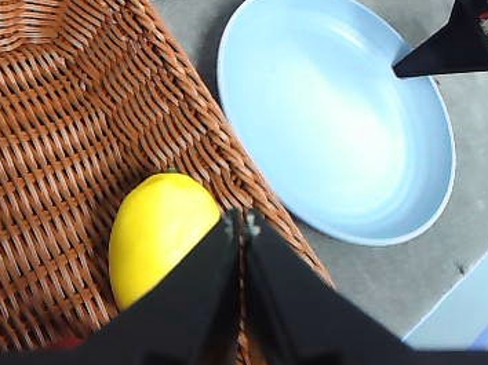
From the jaws, how far left or right is the lemon?
37 millimetres left

remaining end effector advance to the lemon?
133 millimetres

